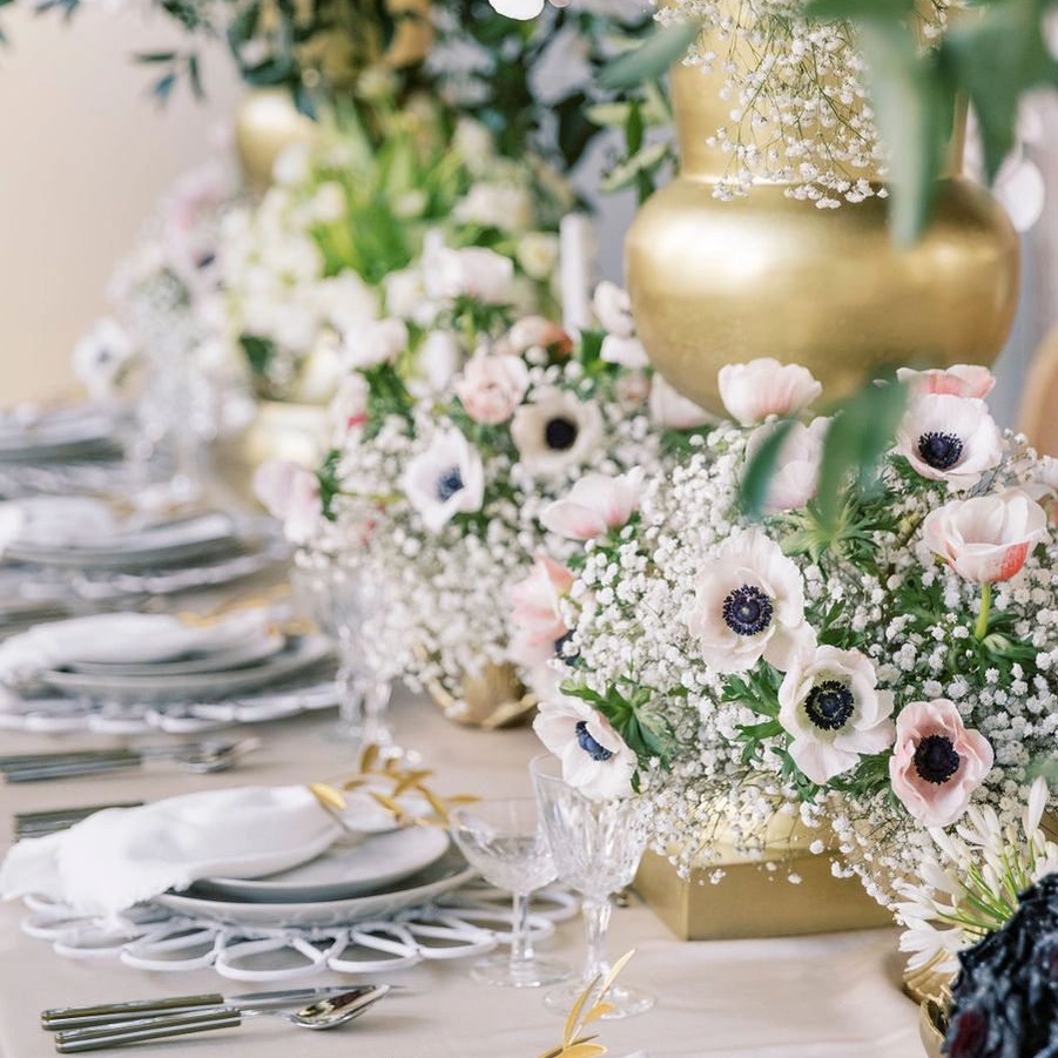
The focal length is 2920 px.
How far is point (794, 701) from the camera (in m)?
2.047
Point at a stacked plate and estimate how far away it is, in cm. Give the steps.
Location: (332, 883)
Opposite edges: (163, 905), (462, 858)
Apparent size = sqrt((462 - 163)**2 + (905 - 858)**2) = 303 px
Physical size ~ 23.3 cm
Depth = focal length * physical size / apparent size = 2920 * 23.3 / 303 = 224.5 cm
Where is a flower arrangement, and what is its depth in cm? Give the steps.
Location: (473, 469)
Opposite edges: (390, 664), (602, 285)
Apparent size = sqrt((602 - 390)**2 + (664 - 285)**2) = 434 px
Physical size ~ 39.2 cm
Depth = focal length * physical size / apparent size = 2920 * 39.2 / 434 = 263.7 cm
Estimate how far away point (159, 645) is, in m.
2.835
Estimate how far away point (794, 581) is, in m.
2.055
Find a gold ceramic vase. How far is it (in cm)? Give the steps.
Location: (807, 270)
Opposite edges: (626, 242), (1016, 303)
Apparent size = sqrt((1016 - 626)**2 + (303 - 242)**2) = 395 px
Physical size ~ 31.4 cm
Depth = focal length * physical size / apparent size = 2920 * 31.4 / 395 = 232.1 cm
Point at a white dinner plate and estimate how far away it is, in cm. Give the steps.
Location: (329, 910)
Opposite edges: (159, 903), (473, 875)
Apparent size = sqrt((473 - 159)**2 + (903 - 875)**2) = 315 px
Physical size ~ 24.0 cm
Depth = focal length * physical size / apparent size = 2920 * 24.0 / 315 = 222.5 cm
